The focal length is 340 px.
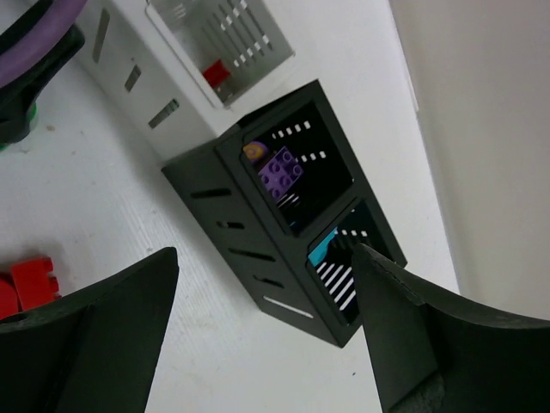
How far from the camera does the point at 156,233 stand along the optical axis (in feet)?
1.05

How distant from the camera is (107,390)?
0.09 meters

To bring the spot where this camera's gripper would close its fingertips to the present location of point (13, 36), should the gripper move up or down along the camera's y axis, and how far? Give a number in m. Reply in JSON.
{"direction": "up", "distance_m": 0.089}

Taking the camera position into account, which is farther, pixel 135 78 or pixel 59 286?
pixel 59 286

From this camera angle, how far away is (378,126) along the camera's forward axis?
0.50 meters

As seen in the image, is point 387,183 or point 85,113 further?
point 387,183

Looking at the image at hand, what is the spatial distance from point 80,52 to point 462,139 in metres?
0.53

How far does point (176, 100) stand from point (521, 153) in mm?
495

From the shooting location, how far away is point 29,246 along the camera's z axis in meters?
0.27

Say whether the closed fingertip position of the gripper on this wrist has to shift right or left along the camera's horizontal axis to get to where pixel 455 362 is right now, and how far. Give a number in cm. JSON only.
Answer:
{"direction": "right", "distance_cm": 3.9}

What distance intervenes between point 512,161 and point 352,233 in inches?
13.10

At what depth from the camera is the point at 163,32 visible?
196 millimetres

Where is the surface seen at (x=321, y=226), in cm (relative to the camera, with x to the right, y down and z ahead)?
(3.5, 1.4, 26.1)

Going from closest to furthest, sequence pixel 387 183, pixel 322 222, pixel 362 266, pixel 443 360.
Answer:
pixel 443 360 → pixel 362 266 → pixel 322 222 → pixel 387 183

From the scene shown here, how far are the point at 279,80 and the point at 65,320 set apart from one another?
8.25 inches

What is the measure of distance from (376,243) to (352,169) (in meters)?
0.08

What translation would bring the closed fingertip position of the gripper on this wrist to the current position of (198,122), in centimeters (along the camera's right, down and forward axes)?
(-4.5, -7.5, 6.9)

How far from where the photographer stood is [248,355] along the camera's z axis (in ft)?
1.22

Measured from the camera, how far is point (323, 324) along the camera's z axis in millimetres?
269

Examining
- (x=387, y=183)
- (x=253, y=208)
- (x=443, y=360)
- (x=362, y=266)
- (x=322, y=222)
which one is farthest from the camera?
(x=387, y=183)

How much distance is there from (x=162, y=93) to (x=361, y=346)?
0.41 m

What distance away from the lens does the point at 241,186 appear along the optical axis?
22.5cm

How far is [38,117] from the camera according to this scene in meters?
0.27

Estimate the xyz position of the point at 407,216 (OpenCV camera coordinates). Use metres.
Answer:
(0.206, 0.012, 0.534)

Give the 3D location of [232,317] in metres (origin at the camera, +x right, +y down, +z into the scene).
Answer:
(-0.047, 0.116, 0.362)

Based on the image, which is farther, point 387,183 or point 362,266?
point 387,183

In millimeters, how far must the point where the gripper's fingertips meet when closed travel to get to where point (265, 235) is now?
91
